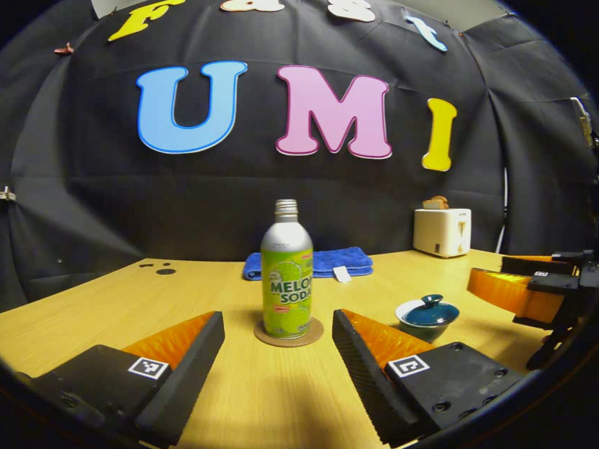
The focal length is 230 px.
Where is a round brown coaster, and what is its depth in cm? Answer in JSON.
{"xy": [316, 328], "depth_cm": 26.8}
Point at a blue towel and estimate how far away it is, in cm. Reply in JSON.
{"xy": [349, 257], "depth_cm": 56.7}
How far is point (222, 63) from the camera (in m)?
0.538
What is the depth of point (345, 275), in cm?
47.7
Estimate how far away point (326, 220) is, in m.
0.647
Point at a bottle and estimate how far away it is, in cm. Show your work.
Pixel: (285, 241)
Endpoints: (262, 269), (312, 269)
Size in pixels = 312 - 262 = 50 px
Real size ~ 5.8 cm
Distance = focal length * real size / size in pixels = 230 * 5.8 / 50 = 26.7 cm
